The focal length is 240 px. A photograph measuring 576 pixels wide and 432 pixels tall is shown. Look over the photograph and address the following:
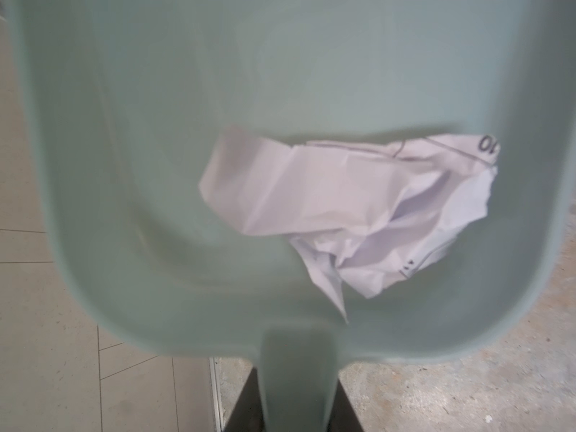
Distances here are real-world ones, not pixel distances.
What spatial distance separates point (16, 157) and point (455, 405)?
63.7cm

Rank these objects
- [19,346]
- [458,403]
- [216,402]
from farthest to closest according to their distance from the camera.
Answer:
[216,402] → [458,403] → [19,346]

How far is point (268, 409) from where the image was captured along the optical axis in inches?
2.58

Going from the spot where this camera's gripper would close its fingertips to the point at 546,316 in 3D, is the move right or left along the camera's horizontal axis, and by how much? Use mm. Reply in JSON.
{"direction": "right", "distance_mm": 319}

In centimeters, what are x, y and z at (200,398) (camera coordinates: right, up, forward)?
(-16.9, -33.2, 45.4)

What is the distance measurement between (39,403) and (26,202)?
0.221 m

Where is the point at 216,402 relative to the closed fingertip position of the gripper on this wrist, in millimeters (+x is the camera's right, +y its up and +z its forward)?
(-132, -270, 344)

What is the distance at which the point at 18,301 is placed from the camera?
0.907ft

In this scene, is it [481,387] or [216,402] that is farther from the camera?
[216,402]

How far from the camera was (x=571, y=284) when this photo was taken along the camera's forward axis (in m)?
0.285

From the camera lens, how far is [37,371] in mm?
272

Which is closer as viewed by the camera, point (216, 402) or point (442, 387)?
point (442, 387)

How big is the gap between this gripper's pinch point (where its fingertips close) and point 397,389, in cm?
33.7

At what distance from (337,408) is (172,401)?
471 mm

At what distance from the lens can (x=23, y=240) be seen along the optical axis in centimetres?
29.3

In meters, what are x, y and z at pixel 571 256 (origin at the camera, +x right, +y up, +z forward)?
(0.345, -0.046, 0.288)

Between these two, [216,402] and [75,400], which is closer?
[75,400]

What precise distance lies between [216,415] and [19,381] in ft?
0.980

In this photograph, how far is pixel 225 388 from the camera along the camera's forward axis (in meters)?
0.427

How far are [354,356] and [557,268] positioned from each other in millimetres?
380

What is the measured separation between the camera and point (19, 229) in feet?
0.956

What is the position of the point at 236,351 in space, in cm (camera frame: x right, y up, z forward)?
(-1.6, -4.1, 7.5)

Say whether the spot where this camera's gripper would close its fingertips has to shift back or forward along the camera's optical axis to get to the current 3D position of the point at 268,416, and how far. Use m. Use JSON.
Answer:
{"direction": "back", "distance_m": 0.027}

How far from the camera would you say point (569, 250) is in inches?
11.39

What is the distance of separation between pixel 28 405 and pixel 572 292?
64.0cm

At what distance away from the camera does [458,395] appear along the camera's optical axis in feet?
1.006

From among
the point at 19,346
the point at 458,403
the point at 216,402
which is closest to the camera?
the point at 19,346
